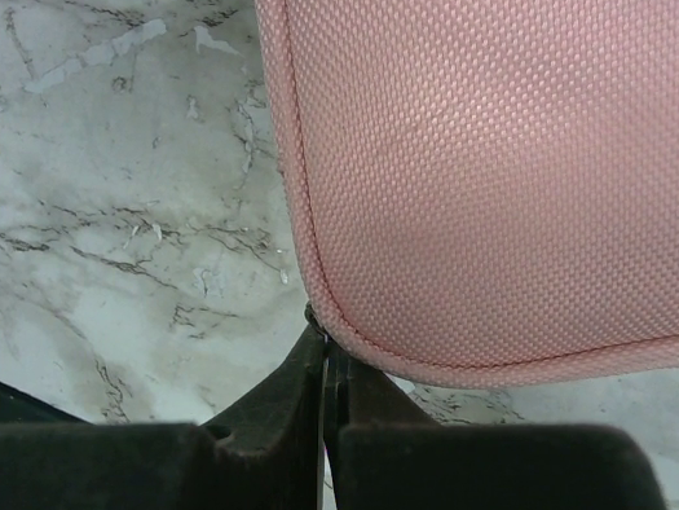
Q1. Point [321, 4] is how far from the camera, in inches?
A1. About 4.1 inches

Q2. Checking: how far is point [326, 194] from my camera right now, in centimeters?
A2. About 10.6 centimeters

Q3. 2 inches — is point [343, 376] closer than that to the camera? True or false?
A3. False

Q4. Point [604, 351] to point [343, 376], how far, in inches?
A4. About 2.2 inches

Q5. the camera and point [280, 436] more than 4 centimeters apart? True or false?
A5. True

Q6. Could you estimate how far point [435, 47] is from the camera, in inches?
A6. About 4.0 inches

